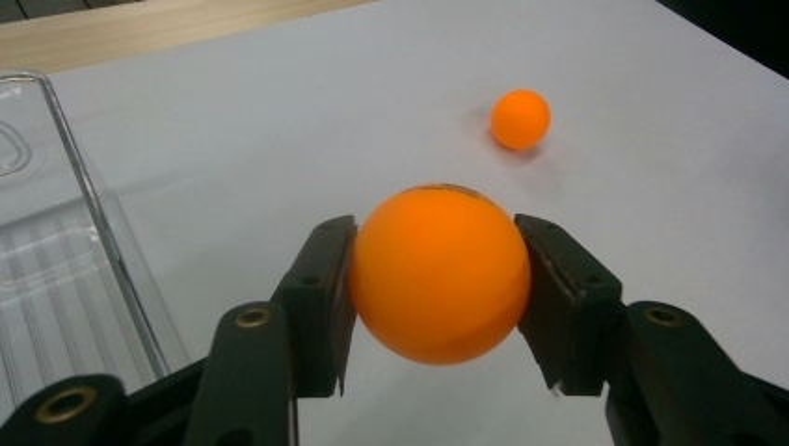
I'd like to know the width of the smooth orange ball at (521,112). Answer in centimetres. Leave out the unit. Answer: 3.7
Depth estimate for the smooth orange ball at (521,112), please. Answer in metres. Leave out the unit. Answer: 0.264
